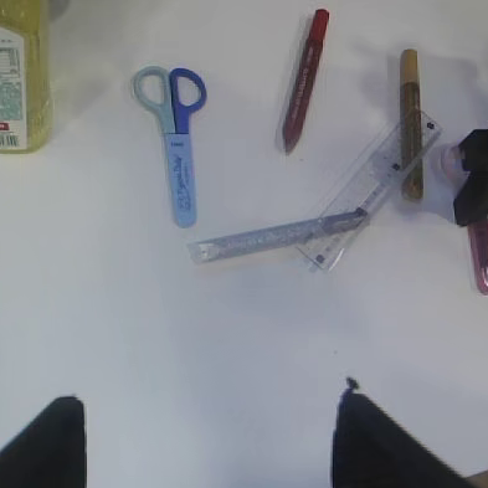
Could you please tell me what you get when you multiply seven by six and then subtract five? Seven times six is 42, and subtracting five gives 37.
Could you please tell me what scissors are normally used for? They are normally used for cutting paper and other thin materials.
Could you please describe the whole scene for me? Several stationery items lie on a white surface, including blue scissors in a light blue cover, a dark red marker, a clear ruler, a gold pen and a silvery-grey tube. A bottle of yellowish liquid stands at the upper left, and a dark object with a pinkish item beside it is at the right edge. Dark gripper parts show at the bottom of the view.
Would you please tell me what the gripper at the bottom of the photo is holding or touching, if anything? Nothing that can be seen.
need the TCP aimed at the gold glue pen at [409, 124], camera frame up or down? up
